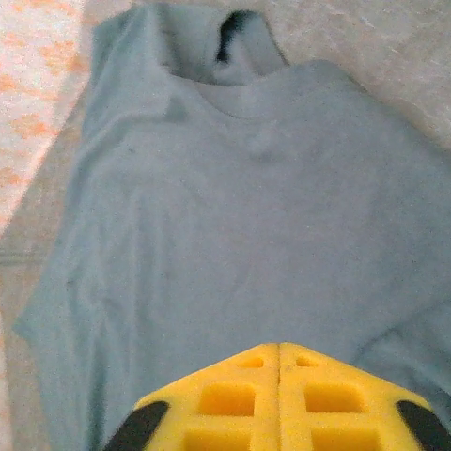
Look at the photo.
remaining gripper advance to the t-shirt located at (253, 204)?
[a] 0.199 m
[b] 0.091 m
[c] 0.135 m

[a] 0.199 m

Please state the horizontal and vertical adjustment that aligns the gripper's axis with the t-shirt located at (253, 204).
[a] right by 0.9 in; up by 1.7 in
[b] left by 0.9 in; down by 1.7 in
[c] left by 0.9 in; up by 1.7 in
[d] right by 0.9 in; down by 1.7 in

[b] left by 0.9 in; down by 1.7 in

